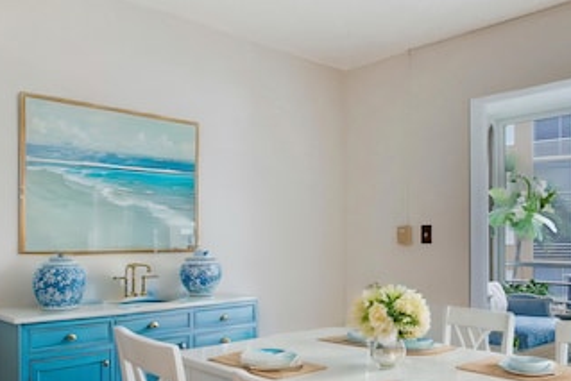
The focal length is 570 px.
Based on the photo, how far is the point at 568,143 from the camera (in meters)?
5.35

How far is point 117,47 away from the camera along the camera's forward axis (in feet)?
10.7

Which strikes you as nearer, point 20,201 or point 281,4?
point 20,201

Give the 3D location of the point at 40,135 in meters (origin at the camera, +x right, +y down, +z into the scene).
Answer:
(-1.25, -0.27, 2.88)

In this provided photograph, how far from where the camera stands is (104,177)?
3.09 m

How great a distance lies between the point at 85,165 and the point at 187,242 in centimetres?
78

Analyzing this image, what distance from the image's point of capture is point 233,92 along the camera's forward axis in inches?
151

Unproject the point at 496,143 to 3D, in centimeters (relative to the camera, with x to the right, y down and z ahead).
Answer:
(205, -43, 570)

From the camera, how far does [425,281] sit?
3978 millimetres

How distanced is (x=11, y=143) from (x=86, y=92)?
505 mm

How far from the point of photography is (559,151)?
17.7ft

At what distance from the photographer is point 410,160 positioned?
4144mm

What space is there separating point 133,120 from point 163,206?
519mm

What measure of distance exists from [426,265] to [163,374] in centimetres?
271

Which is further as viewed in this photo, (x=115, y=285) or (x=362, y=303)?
(x=115, y=285)

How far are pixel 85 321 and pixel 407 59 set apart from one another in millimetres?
2866

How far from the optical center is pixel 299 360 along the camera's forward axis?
2108 millimetres

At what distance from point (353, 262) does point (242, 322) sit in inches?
58.4

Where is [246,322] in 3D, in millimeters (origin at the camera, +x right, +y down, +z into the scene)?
(-232, 776, 3232)

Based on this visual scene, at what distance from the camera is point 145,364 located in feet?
5.61

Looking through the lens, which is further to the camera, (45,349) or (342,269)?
(342,269)

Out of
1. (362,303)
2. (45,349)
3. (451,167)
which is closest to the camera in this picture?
(362,303)

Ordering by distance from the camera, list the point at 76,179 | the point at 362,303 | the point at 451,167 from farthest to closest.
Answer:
the point at 451,167
the point at 76,179
the point at 362,303
